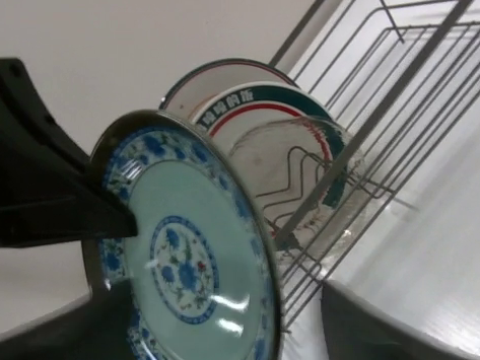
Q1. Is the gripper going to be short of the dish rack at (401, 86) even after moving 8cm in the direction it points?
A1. yes

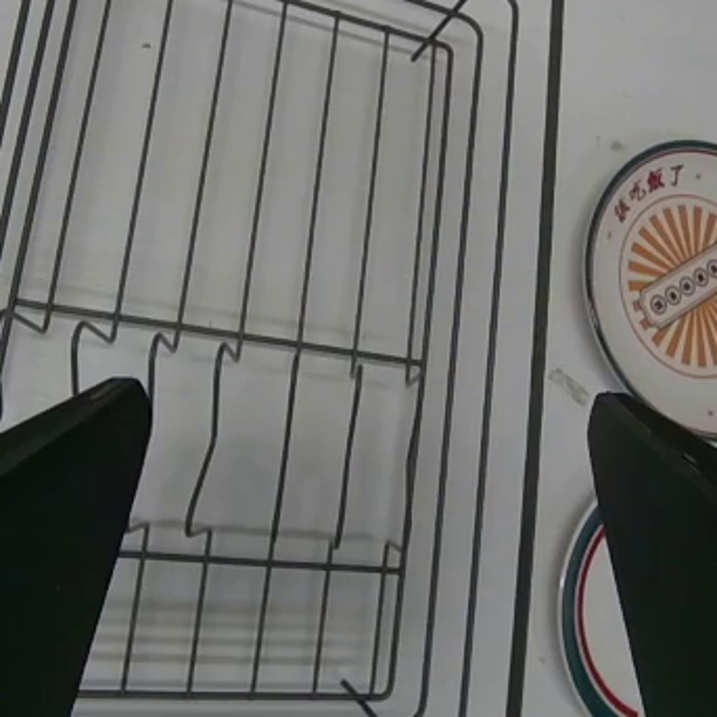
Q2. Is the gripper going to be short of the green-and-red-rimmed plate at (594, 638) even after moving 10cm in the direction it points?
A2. no

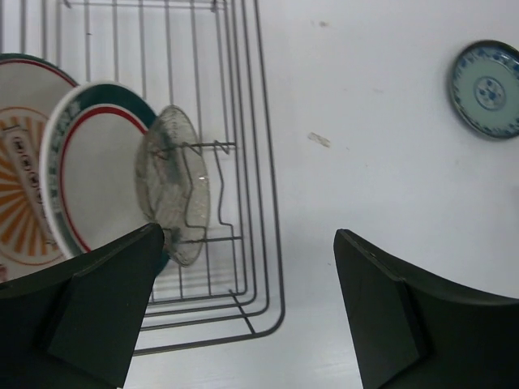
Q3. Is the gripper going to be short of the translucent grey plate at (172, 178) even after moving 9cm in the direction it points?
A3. yes

